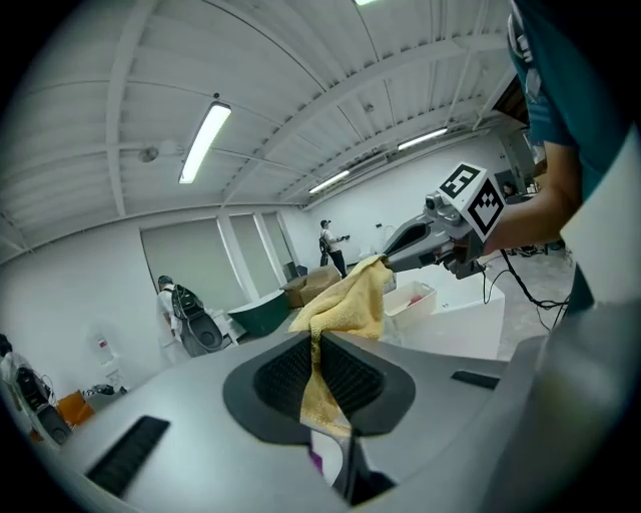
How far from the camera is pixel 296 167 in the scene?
314.0cm

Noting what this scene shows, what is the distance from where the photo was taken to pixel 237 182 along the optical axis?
2.485 m

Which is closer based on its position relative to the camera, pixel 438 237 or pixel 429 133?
pixel 438 237

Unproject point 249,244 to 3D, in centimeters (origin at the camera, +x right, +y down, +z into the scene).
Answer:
(-172.6, -29.7, 360.7)

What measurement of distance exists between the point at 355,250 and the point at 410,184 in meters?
2.811

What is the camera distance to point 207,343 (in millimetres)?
1428

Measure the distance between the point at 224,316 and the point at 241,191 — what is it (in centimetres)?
275.3

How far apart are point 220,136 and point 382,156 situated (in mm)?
3713

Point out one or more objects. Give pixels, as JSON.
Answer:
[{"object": "yellow towel", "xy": [346, 310]}]

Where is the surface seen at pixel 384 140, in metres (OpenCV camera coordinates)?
(1.388, -2.467, 2.605)

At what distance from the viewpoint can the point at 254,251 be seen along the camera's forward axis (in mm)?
3680

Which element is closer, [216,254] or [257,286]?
[216,254]

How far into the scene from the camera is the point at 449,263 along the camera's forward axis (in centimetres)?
19.1

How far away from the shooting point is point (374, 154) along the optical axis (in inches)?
138.71

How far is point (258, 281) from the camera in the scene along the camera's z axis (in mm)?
3566

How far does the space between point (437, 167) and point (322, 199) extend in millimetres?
3788

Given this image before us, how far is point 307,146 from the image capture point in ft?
8.107

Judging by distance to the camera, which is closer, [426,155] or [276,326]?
[276,326]
